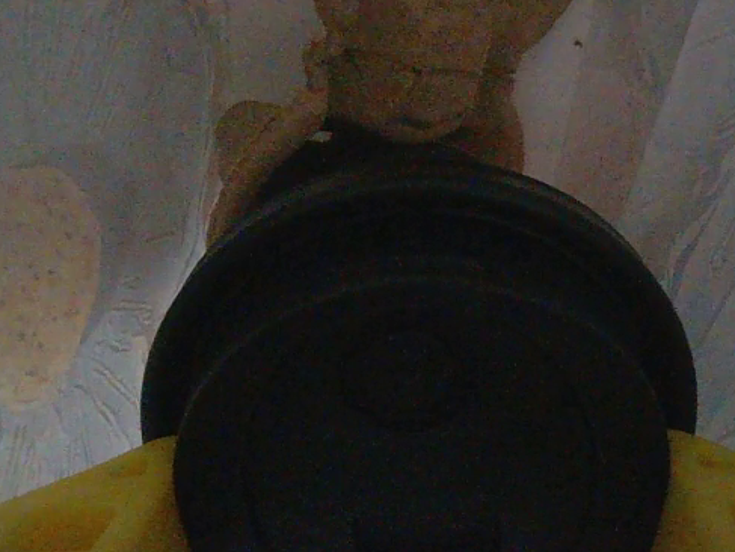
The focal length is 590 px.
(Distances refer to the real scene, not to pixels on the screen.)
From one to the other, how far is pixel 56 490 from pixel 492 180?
0.225 feet

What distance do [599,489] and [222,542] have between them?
50mm

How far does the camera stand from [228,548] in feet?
0.264

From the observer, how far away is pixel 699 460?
7.9cm

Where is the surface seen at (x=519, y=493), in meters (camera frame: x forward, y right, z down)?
(0.077, 0.020, 0.029)

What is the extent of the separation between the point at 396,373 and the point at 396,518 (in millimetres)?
21

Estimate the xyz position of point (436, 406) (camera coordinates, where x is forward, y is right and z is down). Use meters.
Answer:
(0.075, 0.009, 0.016)

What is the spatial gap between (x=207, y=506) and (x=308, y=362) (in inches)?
0.96

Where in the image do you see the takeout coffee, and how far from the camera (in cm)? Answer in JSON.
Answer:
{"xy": [420, 398], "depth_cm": 7.4}

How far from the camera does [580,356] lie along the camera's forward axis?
0.070 meters

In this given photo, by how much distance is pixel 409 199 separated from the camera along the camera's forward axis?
0.074 m

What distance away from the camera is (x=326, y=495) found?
79mm

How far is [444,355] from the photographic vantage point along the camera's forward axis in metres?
0.072

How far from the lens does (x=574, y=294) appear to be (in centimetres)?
7.2

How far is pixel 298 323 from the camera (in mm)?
70
